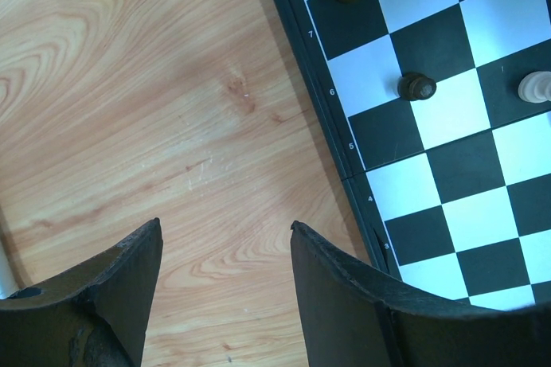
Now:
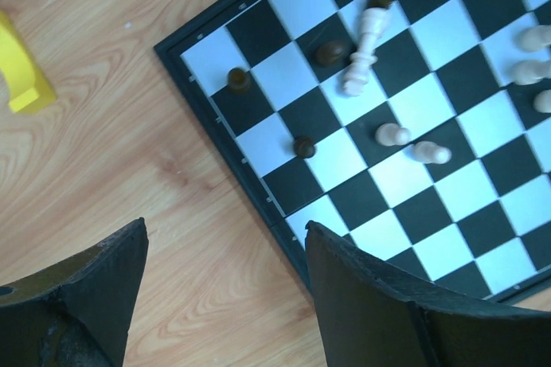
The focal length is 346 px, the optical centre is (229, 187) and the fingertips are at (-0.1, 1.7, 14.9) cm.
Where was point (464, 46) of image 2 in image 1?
out of view
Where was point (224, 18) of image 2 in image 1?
out of view
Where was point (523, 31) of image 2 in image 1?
out of view
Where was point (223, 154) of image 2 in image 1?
[306, 81]
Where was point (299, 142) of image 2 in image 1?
[410, 79]
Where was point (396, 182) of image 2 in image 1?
[527, 153]
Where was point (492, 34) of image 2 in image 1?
out of view
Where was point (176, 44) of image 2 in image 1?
out of view
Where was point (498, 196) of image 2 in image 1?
out of view
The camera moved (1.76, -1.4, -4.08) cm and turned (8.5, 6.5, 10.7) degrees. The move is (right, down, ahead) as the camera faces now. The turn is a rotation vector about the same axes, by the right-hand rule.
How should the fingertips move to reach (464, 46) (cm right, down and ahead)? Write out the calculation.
Same point in image 1: out of view, so can't triangulate
Depth by eye ≈ 23.5 cm
Right of the camera ≈ 16.3 cm
Down from the camera ≈ -9.8 cm
From the fingertips = (right, down, depth) − fingertips = (16.3, -9.8, 23.5) − (-0.1, 1.7, 14.9) = (16.4, -11.5, 8.6) cm
Between the fingers? no
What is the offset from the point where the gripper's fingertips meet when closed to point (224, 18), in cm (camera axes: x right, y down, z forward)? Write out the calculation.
Same point in image 1: out of view, so can't triangulate
Depth by eye ≈ 24.0 cm
Right of the camera = (x − centre x) × depth ÷ focal length = (224 − 229) × 24.0 ÷ 346 = -0.3 cm
Down from the camera = (y − centre y) × depth ÷ focal length = (18 − 187) × 24.0 ÷ 346 = -11.7 cm
From the fingertips = (right, down, depth) − fingertips = (-0.3, -11.7, 24.0) − (-0.1, 1.7, 14.9) = (-0.2, -13.4, 9.1) cm
Between the fingers? no
